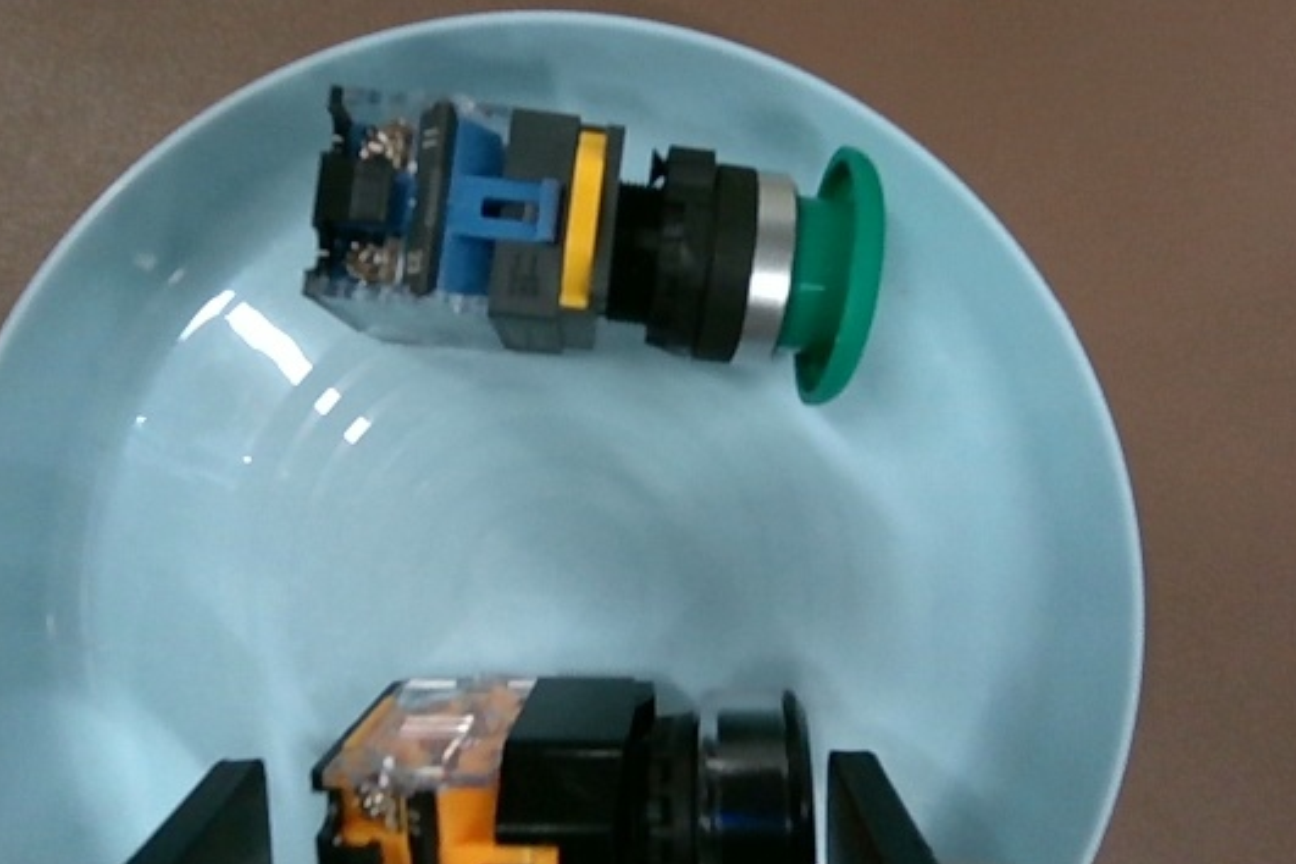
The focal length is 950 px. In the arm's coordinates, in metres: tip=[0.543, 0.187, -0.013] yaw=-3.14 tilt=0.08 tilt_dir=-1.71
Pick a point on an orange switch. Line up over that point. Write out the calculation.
Orange switch: at (557, 823)
Where the gripper would land: (553, 775)
Gap right in the image ≈ 0.003 m
Gap up in the image ≈ 0.010 m (as if seen from straight overhead; perspective puts the point's pixel below the landing spot)
Image right, in the arm's axes = (cos(yaw), sin(yaw)) = (cos(-3.14), sin(-3.14)) = (-1.000, -0.002)
Image up, in the arm's axes = (-sin(yaw), cos(yaw)) = (0.002, -1.000)
Move = gap right × image right + gap up × image up = 0.003 × (-1.000, -0.002) + 0.010 × (0.002, -1.000) = (-0.003, -0.010) m
Goal = tip + move = (0.543, 0.187) + (-0.003, -0.010) = (0.540, 0.177) m
Length of the move = √((-0.003)² + (-0.010)²) = 0.010 m
Lined up already (within 0.02 m)? 0.010 < 0.02, so yes
